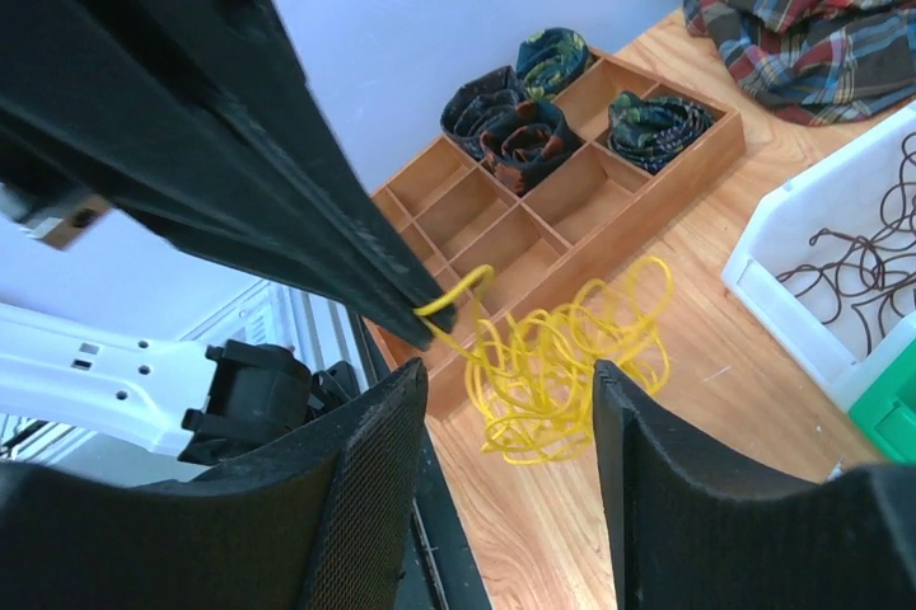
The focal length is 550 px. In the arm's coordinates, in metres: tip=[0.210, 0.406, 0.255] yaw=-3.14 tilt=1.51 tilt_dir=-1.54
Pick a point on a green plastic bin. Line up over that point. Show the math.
Green plastic bin: pixel (907, 416)
Spot straight below the gripper: (680, 554)
Error right in the image ≈ 0.131 m
Error up in the image ≈ 0.045 m
Image right, in the arm's axes = (cos(yaw), sin(yaw)) = (cos(-3.14), sin(-3.14)) = (-1.000, -0.002)
Image up, in the arm's axes = (-sin(yaw), cos(yaw)) = (0.002, -1.000)
Move = error right × image right + error up × image up = 0.131 × (-1.000, -0.002) + 0.045 × (0.002, -1.000) = (-0.131, -0.045) m
Goal = tip + move = (0.210, 0.406) + (-0.131, -0.045) = (0.079, 0.361) m
Distance to move = √((-0.131)² + (-0.045)²) = 0.139 m
Lined up before the move (within 0.02 m)? 0.139 ≥ 0.02, so no
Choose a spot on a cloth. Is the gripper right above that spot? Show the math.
Cloth: pixel (655, 126)
Spot straight below the gripper: (680, 554)
Error right in the image ≈ 0.040 m, after correcting for the viewing angle (in raw pixels, the point is left of the landing spot)
Error up in the image ≈ 0.309 m
Image right, in the arm's axes = (cos(yaw), sin(yaw)) = (cos(-3.14), sin(-3.14)) = (-1.000, -0.002)
Image up, in the arm's axes = (-sin(yaw), cos(yaw)) = (0.002, -1.000)
Move = error right × image right + error up × image up = 0.040 × (-1.000, -0.002) + 0.309 × (0.002, -1.000) = (-0.039, -0.309) m
Goal = tip + move = (0.210, 0.406) + (-0.039, -0.309) = (0.171, 0.097) m
Distance to move = √((-0.039)² + (-0.309)²) = 0.311 m
Lined up (within 0.02 m)? 0.311 ≥ 0.02, so no
